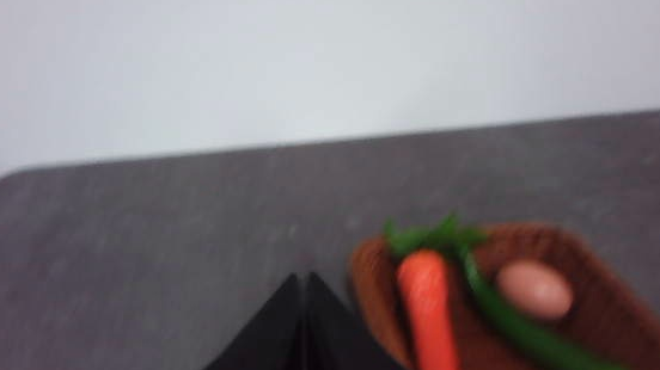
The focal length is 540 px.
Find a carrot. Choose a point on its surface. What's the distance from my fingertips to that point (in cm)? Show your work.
Where the fingertips would meet: pixel (308, 288), depth: about 12.3 cm
Carrot: pixel (421, 273), depth: about 42.3 cm
Ahead = object depth - fingertip depth = 42.3 - 12.3 = 30.0 cm
Right of the fingertips: about 9.0 cm
Down from the fingertips: about 6.1 cm
Distance = sqrt(ahead^2 + right^2 + down^2) = sqrt(30.0^2 + 9.0^2 + 6.1^2) = 31.9 cm
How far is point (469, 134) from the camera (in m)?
0.792
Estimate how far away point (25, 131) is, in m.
0.724
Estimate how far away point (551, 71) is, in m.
0.784
